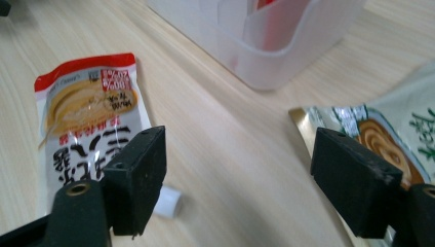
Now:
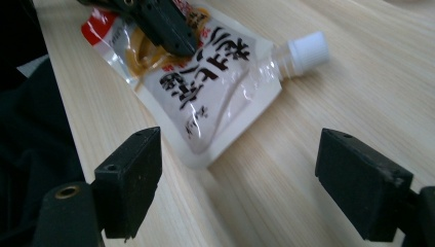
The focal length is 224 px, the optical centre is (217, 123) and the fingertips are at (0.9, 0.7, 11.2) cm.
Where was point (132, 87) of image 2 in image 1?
[38, 143]
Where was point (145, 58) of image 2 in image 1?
[56, 116]
